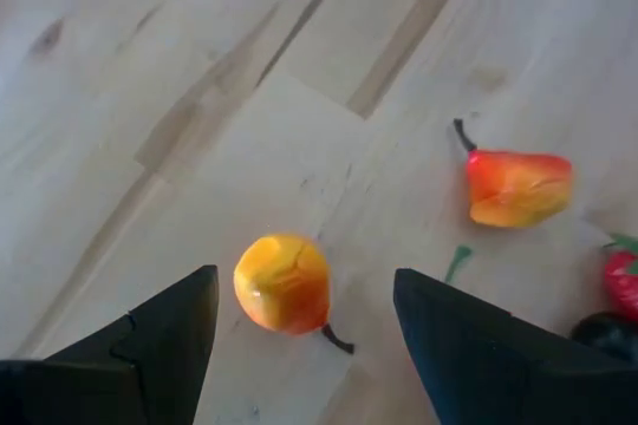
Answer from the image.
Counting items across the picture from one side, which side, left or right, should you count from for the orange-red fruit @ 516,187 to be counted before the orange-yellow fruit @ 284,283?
right
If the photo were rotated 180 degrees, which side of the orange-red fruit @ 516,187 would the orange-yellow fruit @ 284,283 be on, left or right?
right
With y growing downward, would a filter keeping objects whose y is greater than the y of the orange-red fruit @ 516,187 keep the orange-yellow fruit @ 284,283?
yes
